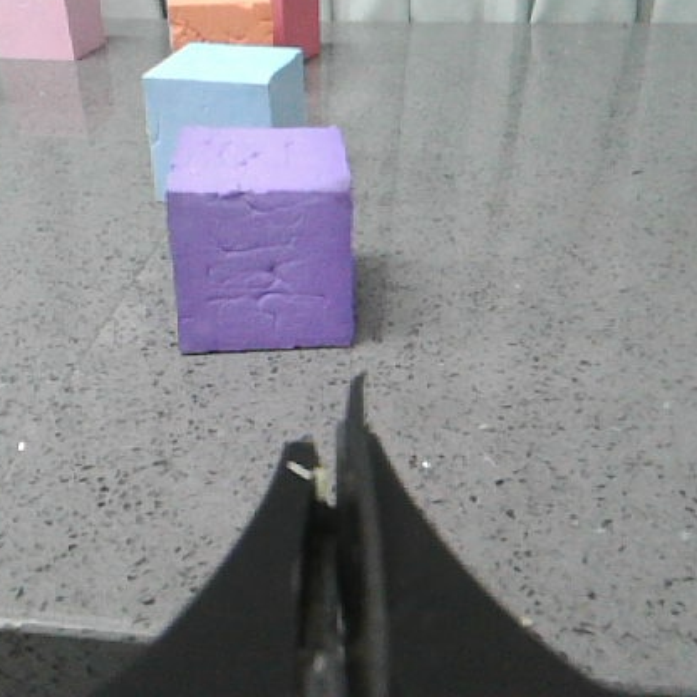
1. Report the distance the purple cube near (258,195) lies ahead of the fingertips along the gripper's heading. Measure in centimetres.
Approximately 14.8 cm.
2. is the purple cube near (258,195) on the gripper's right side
no
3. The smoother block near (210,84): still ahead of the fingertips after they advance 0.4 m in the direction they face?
no
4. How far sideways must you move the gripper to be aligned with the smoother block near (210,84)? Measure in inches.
About 2.1 in to the left, I think.
